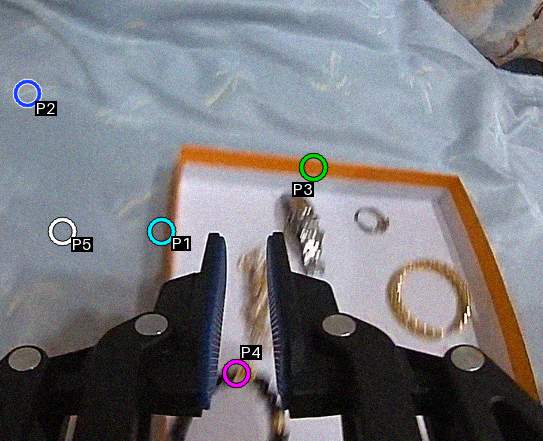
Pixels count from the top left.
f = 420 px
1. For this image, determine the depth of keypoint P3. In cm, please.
27.0 cm
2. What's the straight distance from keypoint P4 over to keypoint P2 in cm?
24.4 cm
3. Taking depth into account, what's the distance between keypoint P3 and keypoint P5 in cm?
16.1 cm
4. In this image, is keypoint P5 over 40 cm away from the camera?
nope
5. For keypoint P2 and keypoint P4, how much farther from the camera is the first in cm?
6.2 cm
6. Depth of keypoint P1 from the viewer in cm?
24.3 cm
